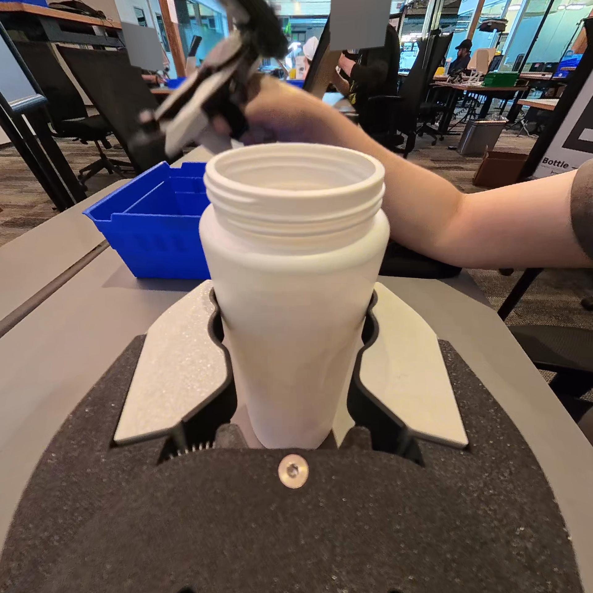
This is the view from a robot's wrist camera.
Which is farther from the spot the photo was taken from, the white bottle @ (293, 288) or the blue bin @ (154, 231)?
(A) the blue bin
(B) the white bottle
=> (A) the blue bin
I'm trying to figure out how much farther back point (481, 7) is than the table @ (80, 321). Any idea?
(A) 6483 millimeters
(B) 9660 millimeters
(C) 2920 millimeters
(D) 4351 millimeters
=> (D) 4351 millimeters
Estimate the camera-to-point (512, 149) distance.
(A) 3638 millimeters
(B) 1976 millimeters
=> (A) 3638 millimeters
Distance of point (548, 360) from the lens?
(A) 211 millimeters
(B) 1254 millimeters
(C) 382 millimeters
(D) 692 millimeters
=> (C) 382 millimeters
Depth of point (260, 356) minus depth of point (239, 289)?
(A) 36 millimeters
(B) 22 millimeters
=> (B) 22 millimeters
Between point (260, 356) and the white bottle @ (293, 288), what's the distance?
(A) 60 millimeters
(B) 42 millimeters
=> (B) 42 millimeters
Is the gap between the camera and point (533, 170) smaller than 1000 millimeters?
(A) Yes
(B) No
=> (A) Yes
